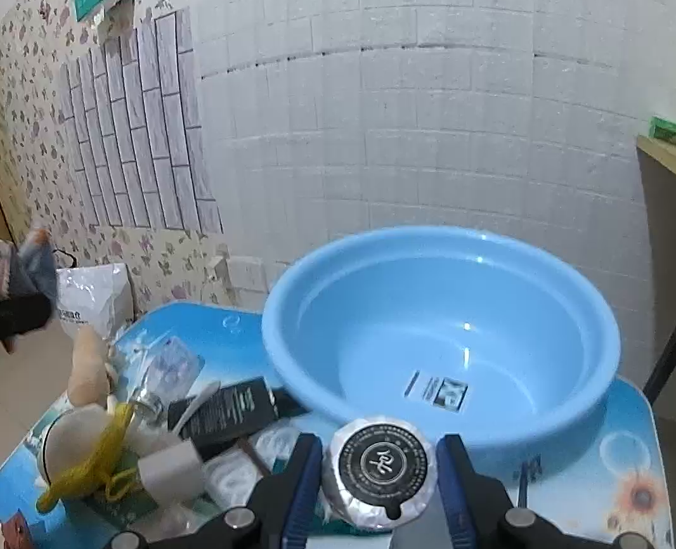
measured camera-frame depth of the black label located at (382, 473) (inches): 4
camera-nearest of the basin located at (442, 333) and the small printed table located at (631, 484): small printed table
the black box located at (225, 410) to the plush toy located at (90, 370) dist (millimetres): 155
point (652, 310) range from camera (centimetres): 61
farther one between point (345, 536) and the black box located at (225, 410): black box located at (225, 410)
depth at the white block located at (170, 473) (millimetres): 217
